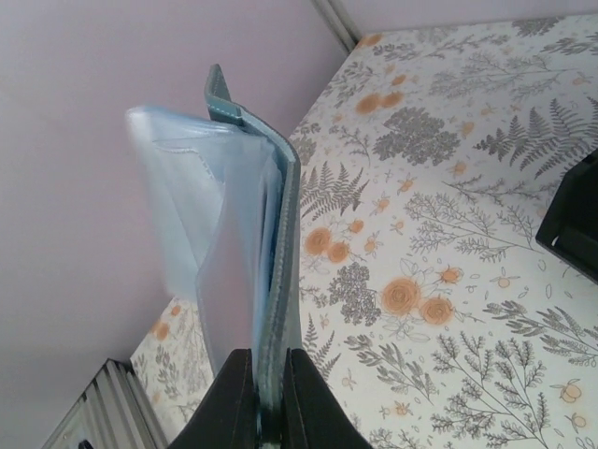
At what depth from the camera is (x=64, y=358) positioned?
627 mm

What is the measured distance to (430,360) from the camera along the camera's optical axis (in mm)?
380

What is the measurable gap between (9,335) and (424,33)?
78.3cm

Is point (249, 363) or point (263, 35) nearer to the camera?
point (249, 363)

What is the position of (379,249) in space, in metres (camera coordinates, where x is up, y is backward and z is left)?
(-0.029, -0.477, -0.092)

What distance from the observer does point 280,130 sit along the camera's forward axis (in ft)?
2.432

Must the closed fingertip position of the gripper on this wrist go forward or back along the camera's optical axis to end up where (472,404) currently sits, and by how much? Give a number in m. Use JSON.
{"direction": "forward", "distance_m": 0.247}

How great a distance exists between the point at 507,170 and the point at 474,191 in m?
0.038

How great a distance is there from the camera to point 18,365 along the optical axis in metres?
0.585

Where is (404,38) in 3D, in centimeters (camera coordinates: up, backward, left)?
(29.8, -66.1, -16.7)

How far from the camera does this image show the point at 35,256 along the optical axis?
21.75 inches

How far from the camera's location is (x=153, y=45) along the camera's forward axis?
56.3cm

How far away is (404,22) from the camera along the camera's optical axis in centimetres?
66.2

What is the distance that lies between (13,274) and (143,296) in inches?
7.98

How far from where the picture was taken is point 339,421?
0.199ft

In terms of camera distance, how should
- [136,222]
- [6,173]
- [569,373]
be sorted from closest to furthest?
[569,373], [6,173], [136,222]

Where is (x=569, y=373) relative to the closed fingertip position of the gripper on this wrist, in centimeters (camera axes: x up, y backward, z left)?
(-7.8, -22.3, -21.0)

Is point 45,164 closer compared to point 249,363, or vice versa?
point 249,363

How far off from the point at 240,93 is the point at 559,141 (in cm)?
45.7

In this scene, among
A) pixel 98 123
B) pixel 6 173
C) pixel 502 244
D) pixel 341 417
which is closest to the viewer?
pixel 341 417

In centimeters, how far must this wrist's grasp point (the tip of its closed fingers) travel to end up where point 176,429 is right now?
50.4

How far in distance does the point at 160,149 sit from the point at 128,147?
50.5 centimetres

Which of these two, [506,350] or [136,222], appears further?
[136,222]

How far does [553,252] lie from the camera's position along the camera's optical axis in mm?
340

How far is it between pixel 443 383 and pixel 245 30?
0.572 metres

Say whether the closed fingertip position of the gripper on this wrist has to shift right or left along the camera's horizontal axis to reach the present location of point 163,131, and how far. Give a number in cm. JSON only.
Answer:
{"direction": "left", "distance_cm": 4.0}

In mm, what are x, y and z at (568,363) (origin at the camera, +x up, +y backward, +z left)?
(-106, -322, -205)
